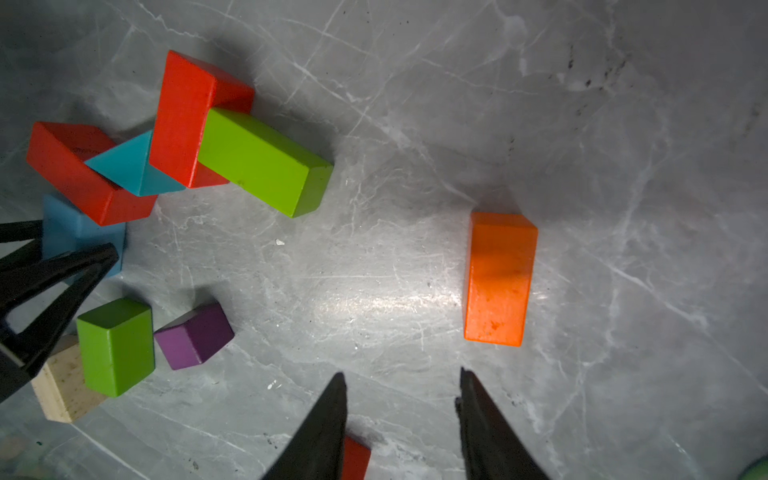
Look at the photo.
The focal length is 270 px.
How far away is the orange block at pixel x=502, y=235 from the hand's fingertips?

Close to 8.0 cm.

which way to nudge the arm for the purple cube, left or right

Looks like left.

How far left/right must the TCP travel to sit in line with the green block at pixel x=246, y=151?

Maybe 7.7 cm to the left.

Tell me whether the jaws would still fall short of the green block at pixel x=246, y=151 once pushed 4 cm along their axis. Reply YES or NO.

YES

How much do I need to move up or down, in my own frame, to center the gripper on the green block at pixel x=246, y=151?

You need 6.2 cm up.

How far ahead, along the approach direction, is the purple cube from the gripper fingers?

7.4 cm or so.

